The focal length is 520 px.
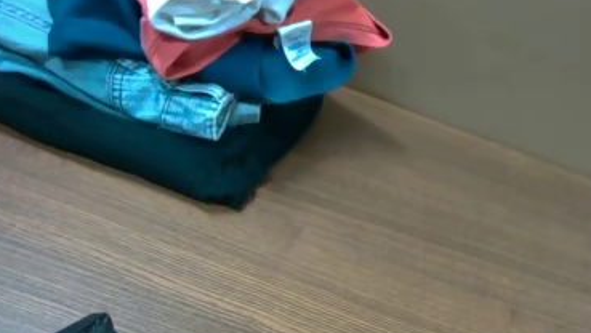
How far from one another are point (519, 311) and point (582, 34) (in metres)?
0.319

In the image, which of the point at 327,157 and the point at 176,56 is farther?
the point at 327,157

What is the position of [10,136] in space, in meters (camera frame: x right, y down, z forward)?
(-0.201, -0.022, 0.405)

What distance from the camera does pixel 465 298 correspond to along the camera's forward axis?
364mm

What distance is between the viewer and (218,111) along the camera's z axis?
1.266 feet

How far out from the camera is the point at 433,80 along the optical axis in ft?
1.936

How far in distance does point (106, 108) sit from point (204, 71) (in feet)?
0.255

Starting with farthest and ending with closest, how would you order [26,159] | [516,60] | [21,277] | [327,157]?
1. [516,60]
2. [327,157]
3. [26,159]
4. [21,277]

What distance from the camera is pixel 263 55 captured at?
0.401m

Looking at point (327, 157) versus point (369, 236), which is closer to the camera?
point (369, 236)

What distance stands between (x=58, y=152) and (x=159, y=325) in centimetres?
17.1

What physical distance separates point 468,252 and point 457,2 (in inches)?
11.07

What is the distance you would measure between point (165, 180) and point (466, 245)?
9.45 inches

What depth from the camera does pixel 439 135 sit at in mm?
579

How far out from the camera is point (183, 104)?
0.390m

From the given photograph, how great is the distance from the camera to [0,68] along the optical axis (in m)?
0.411

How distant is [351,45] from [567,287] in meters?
0.277

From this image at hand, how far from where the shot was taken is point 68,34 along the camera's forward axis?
38.5cm

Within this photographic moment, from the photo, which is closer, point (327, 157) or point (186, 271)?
point (186, 271)

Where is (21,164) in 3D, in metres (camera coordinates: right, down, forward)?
(-0.183, -0.002, 0.384)

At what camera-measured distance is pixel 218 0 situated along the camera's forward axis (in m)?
0.360

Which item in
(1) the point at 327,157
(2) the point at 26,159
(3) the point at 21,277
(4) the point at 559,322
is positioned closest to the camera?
(3) the point at 21,277

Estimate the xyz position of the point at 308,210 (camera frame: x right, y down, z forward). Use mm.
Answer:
(11, 34, 409)
